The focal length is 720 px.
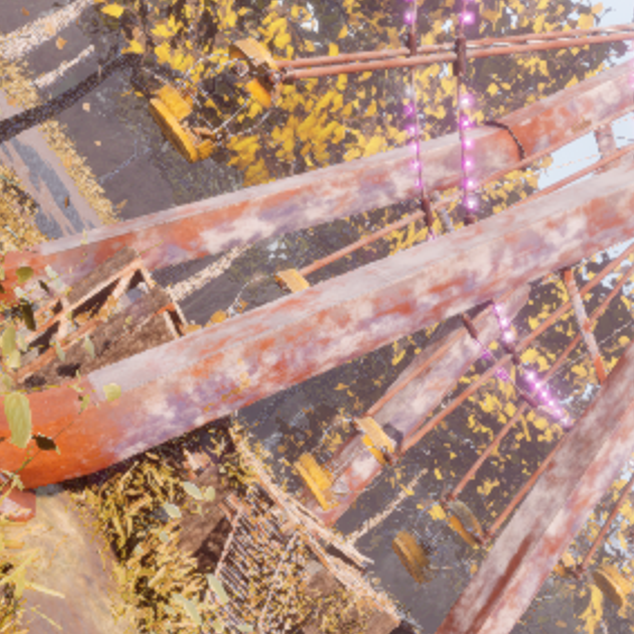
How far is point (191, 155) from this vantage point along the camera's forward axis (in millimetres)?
14924

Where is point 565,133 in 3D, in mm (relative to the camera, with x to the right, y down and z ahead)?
(7754, -5797, 22792)

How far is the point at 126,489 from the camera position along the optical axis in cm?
1558

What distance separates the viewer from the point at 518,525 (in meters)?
20.1

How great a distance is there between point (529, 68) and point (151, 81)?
106 ft

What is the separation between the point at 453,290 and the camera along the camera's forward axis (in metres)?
14.7

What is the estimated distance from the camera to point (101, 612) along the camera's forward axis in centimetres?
1183

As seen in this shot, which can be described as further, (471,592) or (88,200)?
(88,200)

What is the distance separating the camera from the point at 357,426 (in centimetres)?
2185

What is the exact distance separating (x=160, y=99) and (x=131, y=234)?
209 inches

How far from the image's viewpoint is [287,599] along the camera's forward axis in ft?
58.1

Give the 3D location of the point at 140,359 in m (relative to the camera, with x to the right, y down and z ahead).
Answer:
(-3.22, 0.75, 12.84)

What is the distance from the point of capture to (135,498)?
15.9 m

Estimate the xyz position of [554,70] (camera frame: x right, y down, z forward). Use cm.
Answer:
(1718, -1801, 5271)

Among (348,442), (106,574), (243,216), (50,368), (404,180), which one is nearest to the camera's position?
(106,574)

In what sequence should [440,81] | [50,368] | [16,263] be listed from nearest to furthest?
[50,368] → [16,263] → [440,81]

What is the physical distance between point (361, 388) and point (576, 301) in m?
34.6

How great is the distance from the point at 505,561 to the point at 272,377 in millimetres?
10512

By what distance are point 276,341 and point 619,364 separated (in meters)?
11.7

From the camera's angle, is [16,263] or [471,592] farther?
[471,592]

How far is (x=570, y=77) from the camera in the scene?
49.4 m

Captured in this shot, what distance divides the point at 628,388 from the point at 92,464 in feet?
47.5

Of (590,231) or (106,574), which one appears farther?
(590,231)
